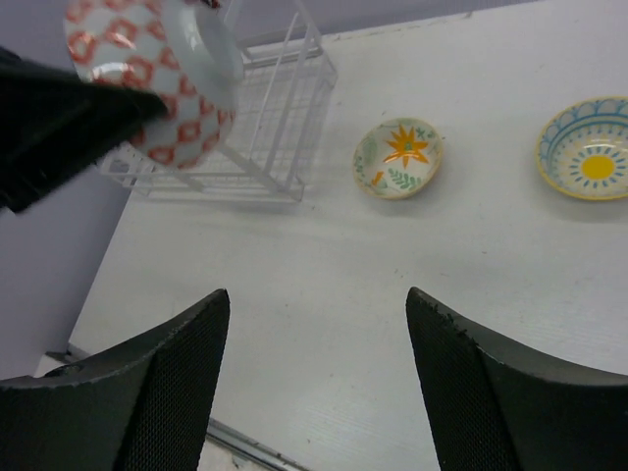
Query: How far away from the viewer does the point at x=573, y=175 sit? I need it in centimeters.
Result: approximately 44.3 cm
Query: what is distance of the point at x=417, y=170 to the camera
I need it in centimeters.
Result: approximately 53.4 cm
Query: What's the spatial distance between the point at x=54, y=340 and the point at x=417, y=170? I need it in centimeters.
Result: approximately 79.5 cm
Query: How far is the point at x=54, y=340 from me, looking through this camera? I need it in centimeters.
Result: approximately 79.3 cm
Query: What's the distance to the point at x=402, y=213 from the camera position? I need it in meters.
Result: approximately 0.534 m
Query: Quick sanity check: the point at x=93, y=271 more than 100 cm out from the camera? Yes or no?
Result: no
